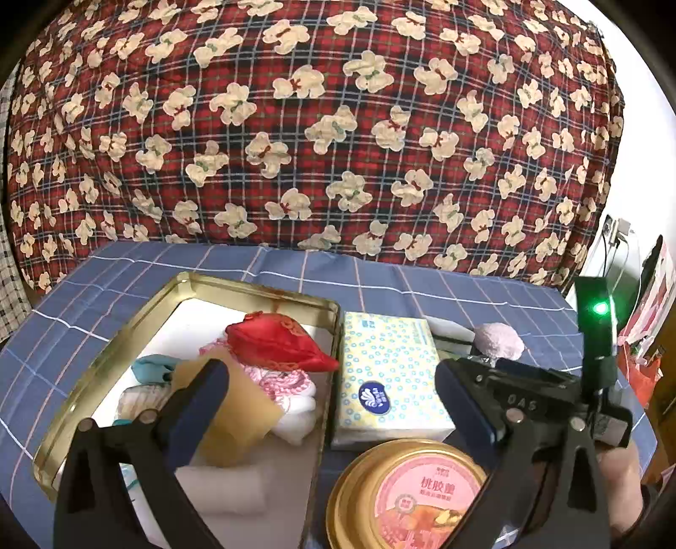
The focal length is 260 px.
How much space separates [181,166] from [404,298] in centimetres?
42.6

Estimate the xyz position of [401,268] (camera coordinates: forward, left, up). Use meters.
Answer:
(0.479, -0.135, 0.039)

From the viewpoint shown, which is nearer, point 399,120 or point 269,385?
point 269,385

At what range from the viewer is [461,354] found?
27.0 centimetres

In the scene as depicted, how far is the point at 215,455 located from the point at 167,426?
93mm

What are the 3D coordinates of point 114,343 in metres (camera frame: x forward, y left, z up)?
(0.168, 0.195, -0.050)

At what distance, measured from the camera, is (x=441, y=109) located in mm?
319

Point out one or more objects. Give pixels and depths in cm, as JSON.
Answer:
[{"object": "tan sponge", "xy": [235, 418], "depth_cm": 12.7}, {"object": "red pouch", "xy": [275, 342], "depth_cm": 16.5}, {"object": "pink lid", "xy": [413, 498], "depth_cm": 11.0}, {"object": "red plaid bear-print quilt", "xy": [316, 126], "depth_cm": 33.0}, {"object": "blue-dotted tissue pack", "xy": [388, 380], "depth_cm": 18.7}, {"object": "gold tin tray", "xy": [122, 334], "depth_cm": 18.1}]

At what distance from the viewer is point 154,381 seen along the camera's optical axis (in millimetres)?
152

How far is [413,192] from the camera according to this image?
410 mm

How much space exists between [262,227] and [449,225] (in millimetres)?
355

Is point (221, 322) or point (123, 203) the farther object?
point (123, 203)

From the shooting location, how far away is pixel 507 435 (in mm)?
56

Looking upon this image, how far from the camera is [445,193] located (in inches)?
16.35

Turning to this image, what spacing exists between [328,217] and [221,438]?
378 millimetres

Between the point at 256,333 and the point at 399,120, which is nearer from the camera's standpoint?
the point at 256,333

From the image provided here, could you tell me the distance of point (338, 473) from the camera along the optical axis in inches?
6.42

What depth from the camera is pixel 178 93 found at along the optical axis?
10.45 inches
